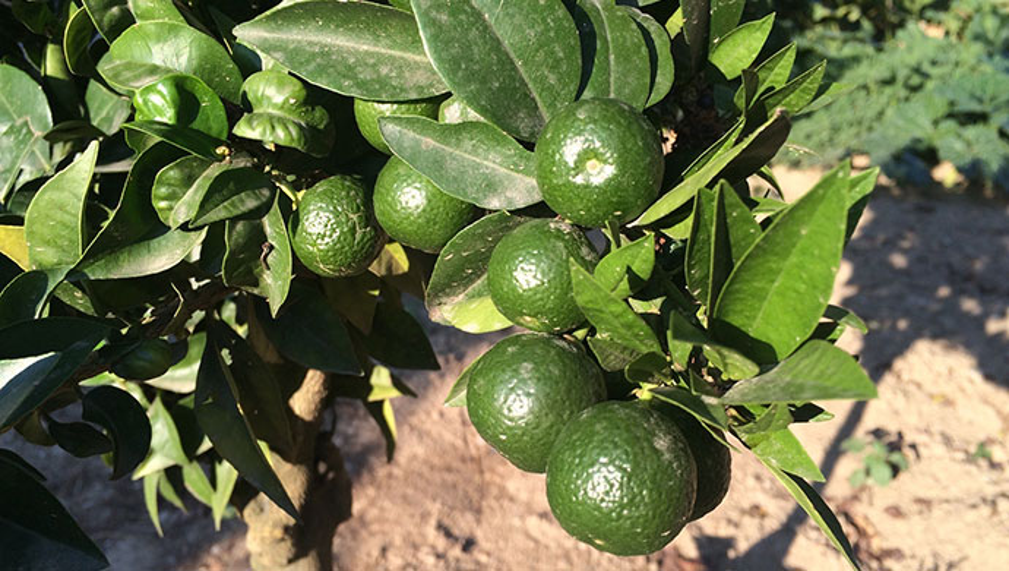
Prompt: How much is the width of the green citrus fruit at pixel (622, 478)? No need to be exact. Reply in plain English.
Response: The green citrus fruit at pixel (622, 478) is approximately 2 inches in width.

Prompt: Quick one: is the green leaf at pixel (785, 275) under 0.7 inches wide? Reply YES or NO.
Response: NO

Prompt: Find the distance between the green citrus fruit at pixel (622, 478) and the camera. No need to be exact. Reply in plain English.
Response: The scene depth at the green citrus fruit at pixel (622, 478) is 19 inches.

Prompt: The green leaf at pixel (785, 275): how long? No need to be exact. Reply in plain English.
Response: At its longest, the green leaf at pixel (785, 275) measures roughly 3 inches.

